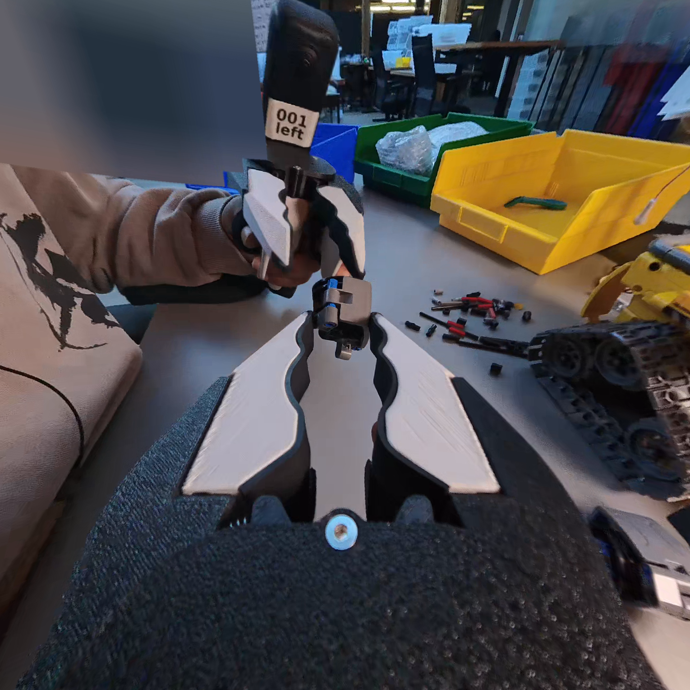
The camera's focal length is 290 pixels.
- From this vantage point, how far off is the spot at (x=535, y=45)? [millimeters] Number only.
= 2416
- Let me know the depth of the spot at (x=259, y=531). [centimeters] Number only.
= 5.2
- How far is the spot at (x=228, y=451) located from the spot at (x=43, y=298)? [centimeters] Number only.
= 23.1
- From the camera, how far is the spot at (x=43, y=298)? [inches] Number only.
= 7.9
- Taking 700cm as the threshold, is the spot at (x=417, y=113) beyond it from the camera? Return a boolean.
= False
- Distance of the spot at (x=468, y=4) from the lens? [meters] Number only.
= 4.580
